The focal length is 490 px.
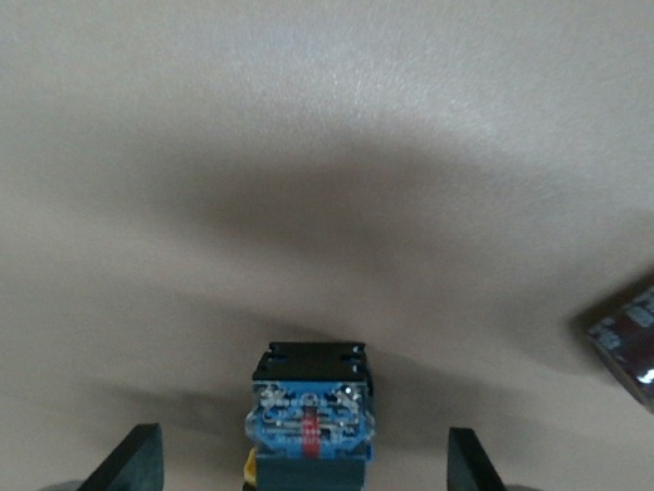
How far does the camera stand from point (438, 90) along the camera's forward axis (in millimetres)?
142

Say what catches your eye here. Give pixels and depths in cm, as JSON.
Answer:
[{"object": "button", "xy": [310, 429], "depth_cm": 13.7}]

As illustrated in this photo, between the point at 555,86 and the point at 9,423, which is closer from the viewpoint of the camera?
the point at 555,86

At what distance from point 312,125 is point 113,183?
65mm

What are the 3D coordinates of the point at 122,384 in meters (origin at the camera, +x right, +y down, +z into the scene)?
(-0.071, 0.048, 0.168)

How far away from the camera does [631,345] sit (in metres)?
0.13

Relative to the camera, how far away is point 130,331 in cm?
16.4

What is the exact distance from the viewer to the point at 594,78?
5.44 inches

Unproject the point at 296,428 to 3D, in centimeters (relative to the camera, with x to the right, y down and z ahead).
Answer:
(-0.9, 5.2, 13.7)

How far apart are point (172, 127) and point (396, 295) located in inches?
3.39

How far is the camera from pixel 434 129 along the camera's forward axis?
0.14m

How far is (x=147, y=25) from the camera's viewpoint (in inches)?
5.67

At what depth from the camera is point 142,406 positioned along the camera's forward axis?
6.67 inches

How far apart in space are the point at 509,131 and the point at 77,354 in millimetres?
158

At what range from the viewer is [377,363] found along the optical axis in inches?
6.32

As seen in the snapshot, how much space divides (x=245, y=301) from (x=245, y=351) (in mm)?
18

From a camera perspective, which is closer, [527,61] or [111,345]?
[527,61]
